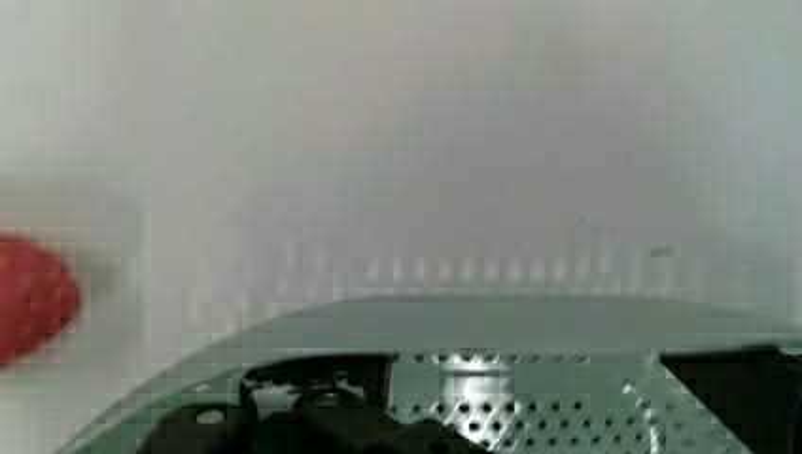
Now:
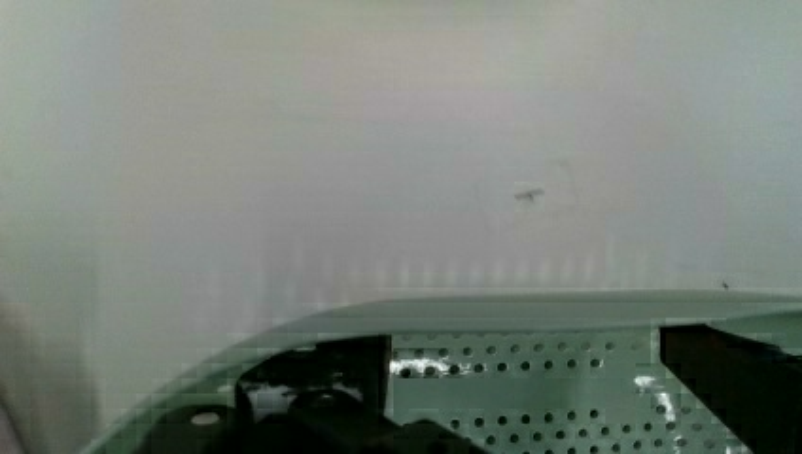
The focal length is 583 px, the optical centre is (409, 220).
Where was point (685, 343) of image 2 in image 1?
moved
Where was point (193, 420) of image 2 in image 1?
on the gripper
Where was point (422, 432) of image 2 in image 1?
on the gripper
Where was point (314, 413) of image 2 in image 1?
on the gripper
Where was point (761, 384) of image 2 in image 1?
on the gripper
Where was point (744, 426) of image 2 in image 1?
on the gripper
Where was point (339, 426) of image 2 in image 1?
on the gripper
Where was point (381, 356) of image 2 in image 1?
on the gripper
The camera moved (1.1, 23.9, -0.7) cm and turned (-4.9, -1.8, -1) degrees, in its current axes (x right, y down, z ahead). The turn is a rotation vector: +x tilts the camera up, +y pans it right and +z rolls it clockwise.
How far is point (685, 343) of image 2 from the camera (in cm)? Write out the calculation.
In image 1: it moved, so can't triangulate
Depth by eye ≈ 15.3 cm
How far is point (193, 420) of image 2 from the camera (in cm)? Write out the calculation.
In image 1: it moves with the camera, so can't triangulate
Depth by eye ≈ 9.6 cm
